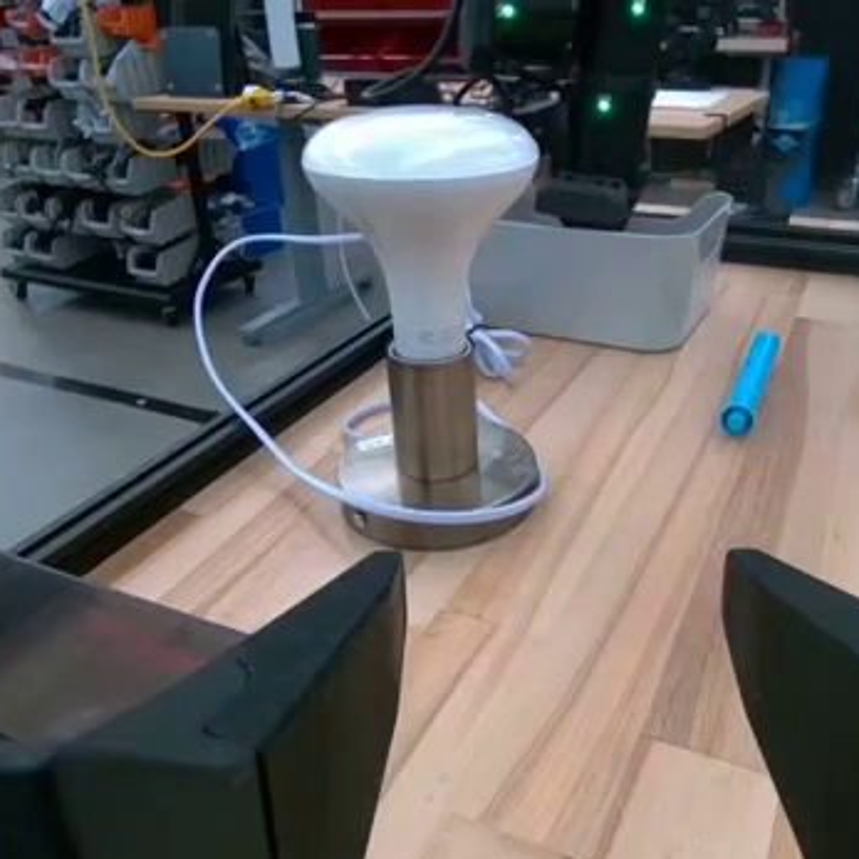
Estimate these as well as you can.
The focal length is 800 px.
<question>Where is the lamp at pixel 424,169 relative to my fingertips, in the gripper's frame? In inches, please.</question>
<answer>Go 1.5 inches to the left, 2.1 inches up and 8.4 inches forward.</answer>
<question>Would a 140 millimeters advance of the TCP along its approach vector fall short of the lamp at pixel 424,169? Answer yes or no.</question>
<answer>Yes</answer>
